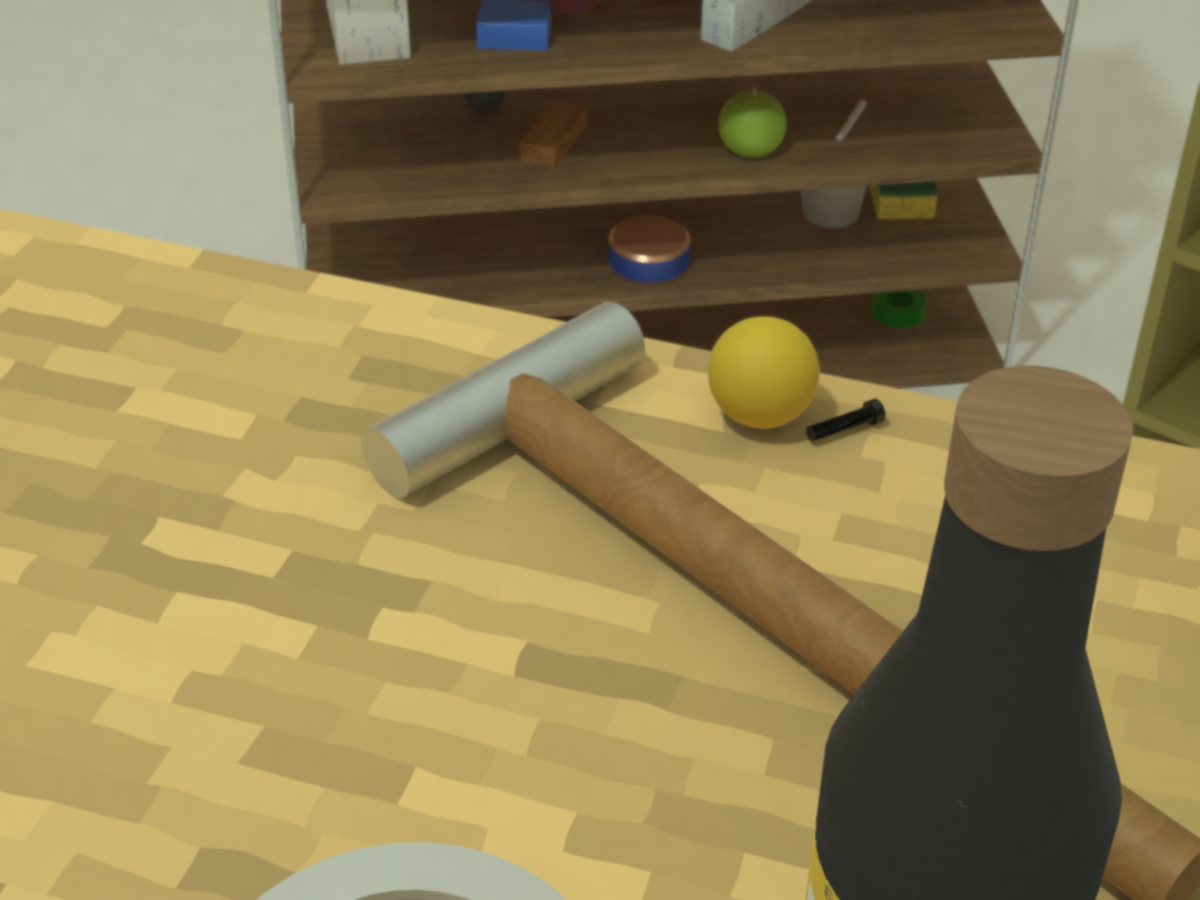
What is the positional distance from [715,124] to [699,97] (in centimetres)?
5.7

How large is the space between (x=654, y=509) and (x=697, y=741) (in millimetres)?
84

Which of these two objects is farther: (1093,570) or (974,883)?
(974,883)

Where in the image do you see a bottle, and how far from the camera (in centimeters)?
(990,672), 34.7 centimeters

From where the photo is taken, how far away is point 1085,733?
0.36 m

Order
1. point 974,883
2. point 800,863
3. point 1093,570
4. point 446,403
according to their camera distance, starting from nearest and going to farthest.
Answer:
1. point 1093,570
2. point 974,883
3. point 800,863
4. point 446,403

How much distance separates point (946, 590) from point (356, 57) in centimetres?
152.3

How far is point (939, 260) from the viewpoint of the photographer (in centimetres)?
202.0

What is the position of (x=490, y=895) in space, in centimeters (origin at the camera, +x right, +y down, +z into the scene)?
(-2.9, 11.7, 50.2)

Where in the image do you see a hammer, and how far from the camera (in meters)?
[690,530], 0.614 meters

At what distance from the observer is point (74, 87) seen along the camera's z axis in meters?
2.58

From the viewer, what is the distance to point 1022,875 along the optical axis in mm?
364

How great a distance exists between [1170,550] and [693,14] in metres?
1.32

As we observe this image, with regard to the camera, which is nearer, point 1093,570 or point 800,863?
point 1093,570

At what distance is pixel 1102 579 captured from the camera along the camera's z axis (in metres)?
0.63

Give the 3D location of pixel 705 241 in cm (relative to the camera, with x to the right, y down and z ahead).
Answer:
(11.3, -22.3, 204.4)

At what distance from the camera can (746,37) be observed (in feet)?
5.98

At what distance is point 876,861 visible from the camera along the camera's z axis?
373 millimetres

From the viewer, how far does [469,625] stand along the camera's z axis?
2.006 feet
